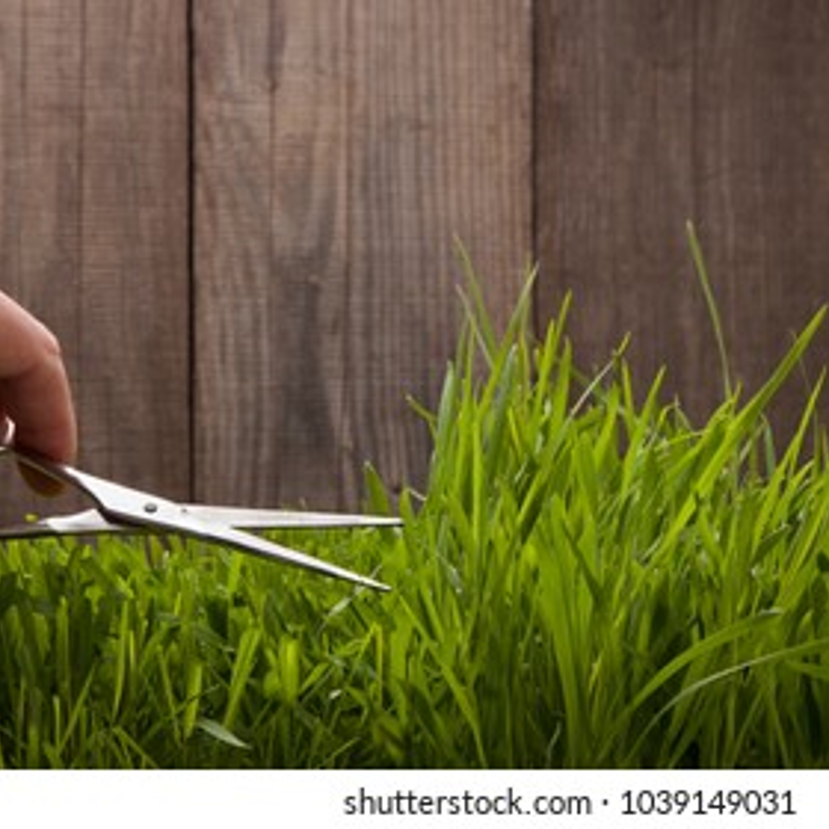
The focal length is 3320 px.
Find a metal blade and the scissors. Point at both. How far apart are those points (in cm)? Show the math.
Metal blade: at (250, 546), depth ≈ 92.7 cm
Scissors: at (122, 516), depth ≈ 95.4 cm
Difference across the image ≈ 4.0 cm
Depth difference = 95.4 - 92.7 = 2.7 cm
Distance = √(difference across the image² + depth difference²) = √(4.0² + 2.7²) = 4.8 cm
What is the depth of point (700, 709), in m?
0.889
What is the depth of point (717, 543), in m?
0.943
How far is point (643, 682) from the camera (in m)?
0.895
